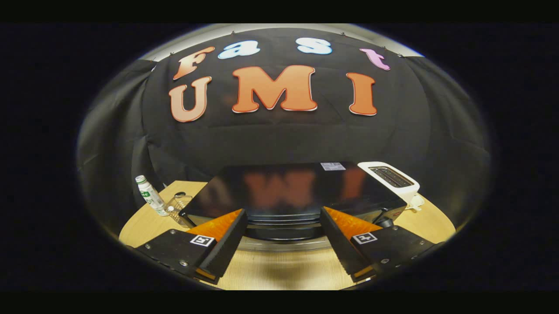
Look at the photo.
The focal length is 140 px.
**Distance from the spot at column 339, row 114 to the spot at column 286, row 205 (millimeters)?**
They're about 579 millimeters apart.

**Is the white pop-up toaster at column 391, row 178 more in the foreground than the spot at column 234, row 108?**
Yep.

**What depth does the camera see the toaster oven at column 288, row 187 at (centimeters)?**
Its depth is about 24.2 centimeters.

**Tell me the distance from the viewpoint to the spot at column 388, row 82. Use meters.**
Somewhere near 0.500 meters.

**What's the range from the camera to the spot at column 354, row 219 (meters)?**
Its depth is about 0.113 meters.

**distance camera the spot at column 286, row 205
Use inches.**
7.6 inches or so.

